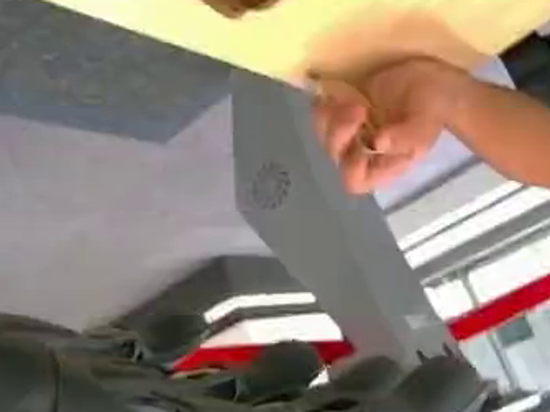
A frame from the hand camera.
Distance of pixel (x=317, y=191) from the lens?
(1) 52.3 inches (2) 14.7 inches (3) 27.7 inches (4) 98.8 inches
(1) 52.3 inches
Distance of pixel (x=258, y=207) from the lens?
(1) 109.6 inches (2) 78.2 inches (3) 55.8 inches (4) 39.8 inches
(3) 55.8 inches
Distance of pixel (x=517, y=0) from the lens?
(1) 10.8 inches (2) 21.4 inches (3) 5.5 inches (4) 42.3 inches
(2) 21.4 inches
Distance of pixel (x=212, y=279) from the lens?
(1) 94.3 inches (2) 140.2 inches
(2) 140.2 inches
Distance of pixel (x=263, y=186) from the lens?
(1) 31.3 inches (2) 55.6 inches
(2) 55.6 inches
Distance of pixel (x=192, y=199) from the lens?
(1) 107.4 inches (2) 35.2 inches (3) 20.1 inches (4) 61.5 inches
(1) 107.4 inches
